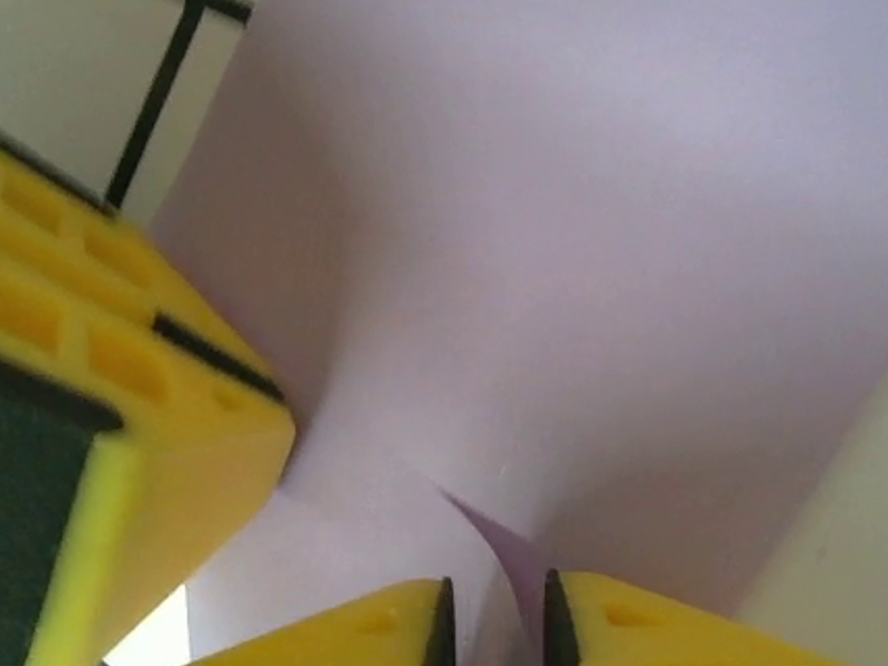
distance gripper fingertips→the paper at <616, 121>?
approx. 2.4 inches
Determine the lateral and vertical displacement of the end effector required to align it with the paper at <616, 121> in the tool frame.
right: 0.6 inches / up: 1.9 inches
